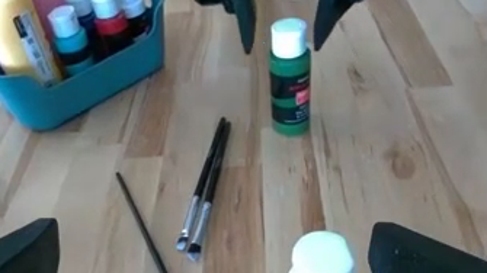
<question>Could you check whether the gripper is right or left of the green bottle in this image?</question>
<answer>Left.</answer>
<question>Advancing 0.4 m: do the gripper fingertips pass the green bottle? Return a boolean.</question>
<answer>True</answer>
